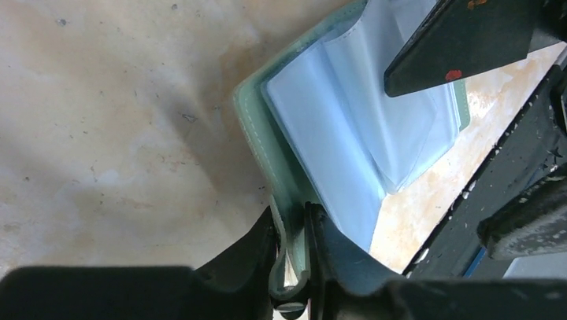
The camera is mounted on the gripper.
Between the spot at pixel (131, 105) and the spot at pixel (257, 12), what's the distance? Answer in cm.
6
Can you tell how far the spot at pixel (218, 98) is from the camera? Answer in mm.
141
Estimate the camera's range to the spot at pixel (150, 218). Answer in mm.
136
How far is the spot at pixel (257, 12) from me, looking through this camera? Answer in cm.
14
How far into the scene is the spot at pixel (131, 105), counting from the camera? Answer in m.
0.12
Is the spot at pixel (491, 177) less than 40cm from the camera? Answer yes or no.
yes
